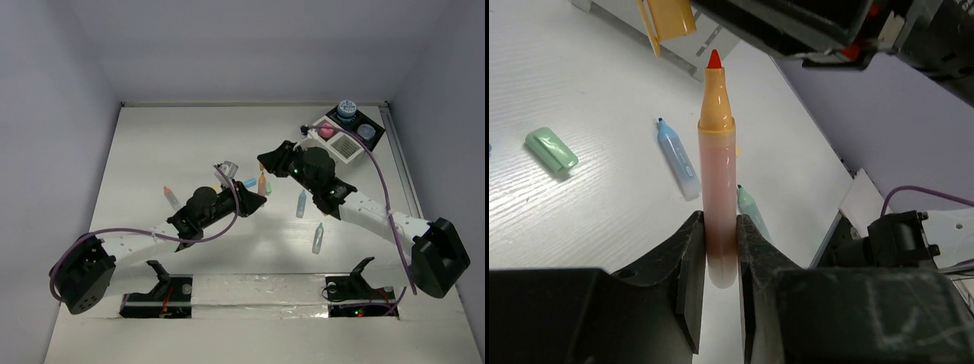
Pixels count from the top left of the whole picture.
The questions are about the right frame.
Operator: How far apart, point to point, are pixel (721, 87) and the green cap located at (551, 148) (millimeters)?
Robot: Approx. 216mm.
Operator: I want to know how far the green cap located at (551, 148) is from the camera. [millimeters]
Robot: Approx. 255mm.
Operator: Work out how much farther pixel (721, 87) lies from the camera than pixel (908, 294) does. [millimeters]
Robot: Approx. 70mm.
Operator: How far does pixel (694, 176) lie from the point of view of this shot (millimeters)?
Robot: Approx. 354mm.
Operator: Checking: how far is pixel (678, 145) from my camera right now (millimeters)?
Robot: Approx. 352mm.
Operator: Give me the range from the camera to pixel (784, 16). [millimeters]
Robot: Approx. 92mm.
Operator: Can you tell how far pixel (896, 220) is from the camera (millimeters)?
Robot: Approx. 390mm.
